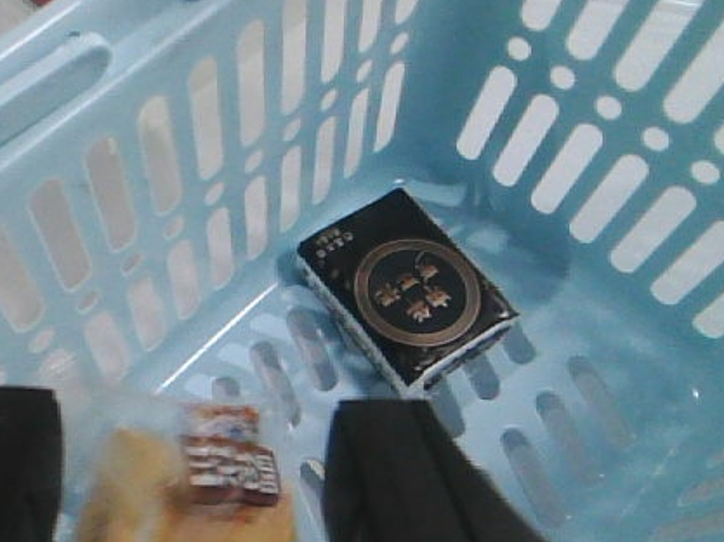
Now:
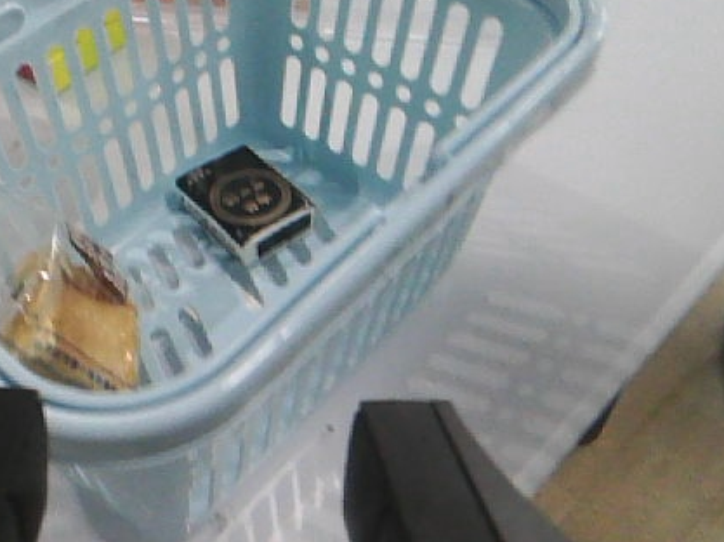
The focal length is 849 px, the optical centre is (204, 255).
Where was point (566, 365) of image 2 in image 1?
out of view
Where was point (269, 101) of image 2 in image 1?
[446, 117]
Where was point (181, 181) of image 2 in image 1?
[306, 248]
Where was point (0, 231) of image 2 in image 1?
[41, 368]
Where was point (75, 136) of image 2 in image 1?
[168, 218]
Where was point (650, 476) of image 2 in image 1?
hidden
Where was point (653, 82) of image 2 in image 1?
out of view
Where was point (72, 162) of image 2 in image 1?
[158, 254]
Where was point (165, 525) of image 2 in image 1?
out of view
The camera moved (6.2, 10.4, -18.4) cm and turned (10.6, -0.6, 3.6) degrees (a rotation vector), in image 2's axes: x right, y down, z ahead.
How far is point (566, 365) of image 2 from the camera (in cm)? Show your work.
Match in image 1: out of view, so can't triangulate
Depth by eye ~ 46.0 cm
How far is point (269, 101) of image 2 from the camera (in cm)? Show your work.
Match in image 1: (446, 117)
Lens distortion: small
With the camera's turn undone = (446, 117) rotated by (-10.6, 0.6, -3.6) degrees = (448, 260)
Shift in x = 448 - 269 = 179 px
Pixels from centre = 448 - 204 = 244 px
Depth = (focal length * move right - pixels from centre * move ahead) / shift = (849 * 6.2 - 244 * (-18.4)) / 179 = (5263.8 - (-4489.6)) / 179 = 9753.4 / 179 = 54.5 cm
